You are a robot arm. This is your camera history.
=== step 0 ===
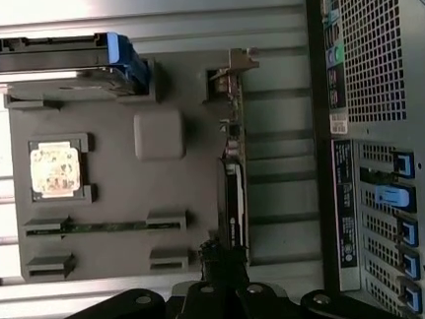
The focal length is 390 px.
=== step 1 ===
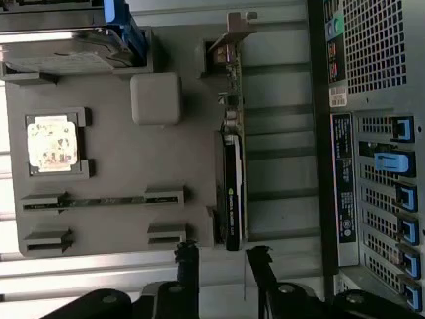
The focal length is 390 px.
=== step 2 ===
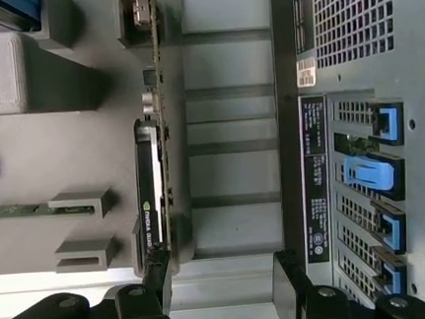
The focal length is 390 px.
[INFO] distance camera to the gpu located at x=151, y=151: 201 millimeters
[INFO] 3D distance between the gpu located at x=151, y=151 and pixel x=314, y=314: 129 millimeters
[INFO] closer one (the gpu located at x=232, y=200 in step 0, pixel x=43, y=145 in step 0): the gpu located at x=232, y=200 in step 0
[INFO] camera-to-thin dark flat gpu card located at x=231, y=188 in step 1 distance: 290 millimeters
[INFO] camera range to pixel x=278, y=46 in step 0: 365 millimeters
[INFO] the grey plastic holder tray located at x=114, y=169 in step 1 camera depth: 360 millimeters
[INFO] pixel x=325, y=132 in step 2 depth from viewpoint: 268 millimeters
